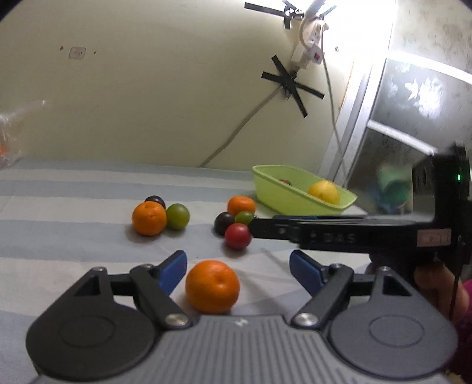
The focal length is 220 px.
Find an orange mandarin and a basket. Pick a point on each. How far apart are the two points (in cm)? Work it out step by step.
Orange mandarin: pixel (212, 286), depth: about 13.5 cm
Basket: pixel (295, 196), depth: about 32.4 cm
Difference across the image: about 11.8 cm
Depth difference = 32.4 - 13.5 = 18.9 cm
Distance = sqrt(difference across the image^2 + depth difference^2) = sqrt(11.8^2 + 18.9^2) = 22.3 cm
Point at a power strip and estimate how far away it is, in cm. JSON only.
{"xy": [310, 44], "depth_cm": 40.7}
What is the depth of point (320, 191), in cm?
38.4
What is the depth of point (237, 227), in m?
0.236
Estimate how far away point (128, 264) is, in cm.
17.4
